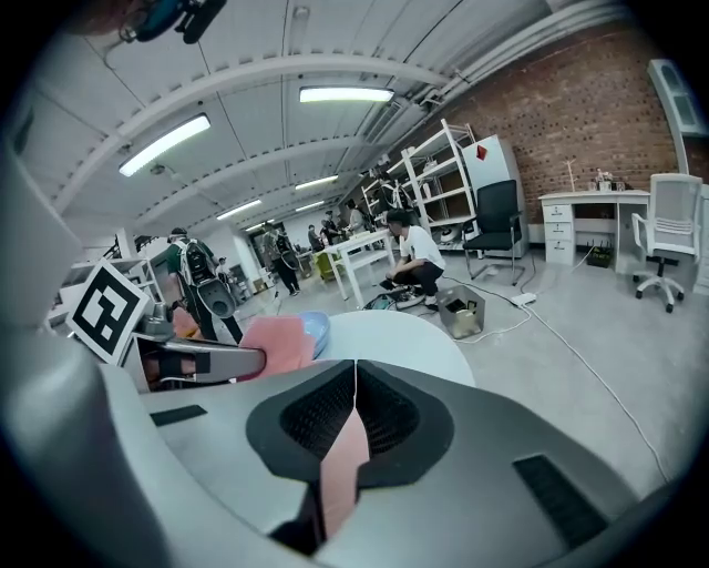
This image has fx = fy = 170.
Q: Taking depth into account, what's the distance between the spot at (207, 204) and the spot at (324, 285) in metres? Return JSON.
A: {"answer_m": 3.58}
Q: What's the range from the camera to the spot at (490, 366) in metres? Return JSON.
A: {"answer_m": 0.73}
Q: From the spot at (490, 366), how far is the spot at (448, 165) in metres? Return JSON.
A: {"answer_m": 2.47}
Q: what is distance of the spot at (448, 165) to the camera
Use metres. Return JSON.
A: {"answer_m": 1.93}
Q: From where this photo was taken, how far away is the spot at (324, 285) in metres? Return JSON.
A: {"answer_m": 3.52}
